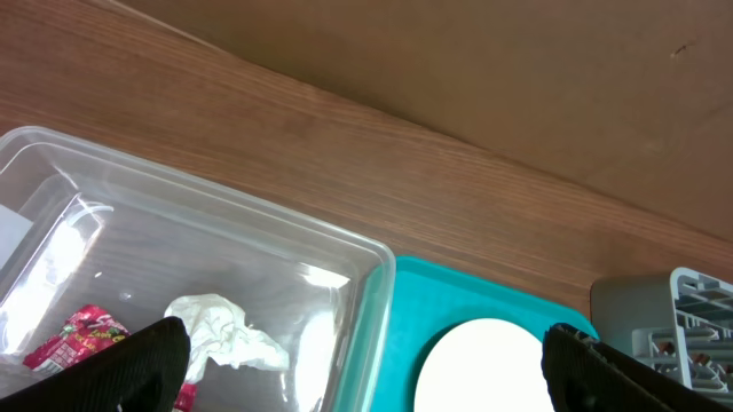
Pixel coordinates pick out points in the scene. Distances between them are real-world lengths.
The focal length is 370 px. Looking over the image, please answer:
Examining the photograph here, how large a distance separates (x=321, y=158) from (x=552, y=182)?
1.130 feet

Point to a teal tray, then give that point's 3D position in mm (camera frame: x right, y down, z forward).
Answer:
(430,303), at (71, 110, 423)

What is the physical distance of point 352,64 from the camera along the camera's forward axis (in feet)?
1.480

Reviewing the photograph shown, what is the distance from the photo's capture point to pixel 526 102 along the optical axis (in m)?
0.437

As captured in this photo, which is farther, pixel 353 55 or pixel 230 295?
pixel 353 55

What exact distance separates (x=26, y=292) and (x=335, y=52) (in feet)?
1.258

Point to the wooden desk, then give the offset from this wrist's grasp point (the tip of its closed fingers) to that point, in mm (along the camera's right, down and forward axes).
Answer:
(343, 136), offset (-31, -124, 385)

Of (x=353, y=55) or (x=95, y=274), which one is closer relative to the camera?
(x=95, y=274)

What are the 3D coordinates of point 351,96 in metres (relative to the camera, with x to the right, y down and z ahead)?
(-0.023, -0.149, 0.501)

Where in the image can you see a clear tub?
[378, 275]

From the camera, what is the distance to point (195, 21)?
0.449m

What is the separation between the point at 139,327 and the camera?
0.335 metres

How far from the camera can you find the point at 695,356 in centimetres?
47.2

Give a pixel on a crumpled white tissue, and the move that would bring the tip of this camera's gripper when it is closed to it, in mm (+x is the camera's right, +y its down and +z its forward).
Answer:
(223, 337), offset (-121, 77, 219)

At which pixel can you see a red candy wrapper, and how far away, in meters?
[79,337], 0.300 meters

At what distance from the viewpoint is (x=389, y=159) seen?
0.486 m

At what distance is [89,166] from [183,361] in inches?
11.58

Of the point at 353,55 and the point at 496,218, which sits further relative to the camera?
the point at 496,218

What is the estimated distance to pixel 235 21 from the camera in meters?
0.434

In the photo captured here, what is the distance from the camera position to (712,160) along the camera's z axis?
1.474ft

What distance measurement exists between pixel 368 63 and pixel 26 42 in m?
0.385

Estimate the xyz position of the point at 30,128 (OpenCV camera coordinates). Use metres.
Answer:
(-0.259, -0.060, 0.282)

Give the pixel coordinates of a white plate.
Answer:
[487,366]
